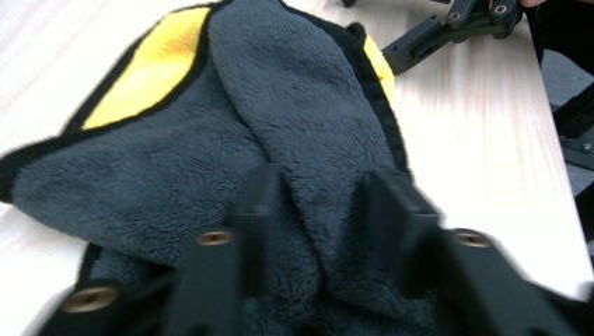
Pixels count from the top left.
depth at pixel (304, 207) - 9.3 cm
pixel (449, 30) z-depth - 18.4 cm
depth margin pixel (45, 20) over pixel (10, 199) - 10.1 cm
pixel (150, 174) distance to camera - 11.8 cm
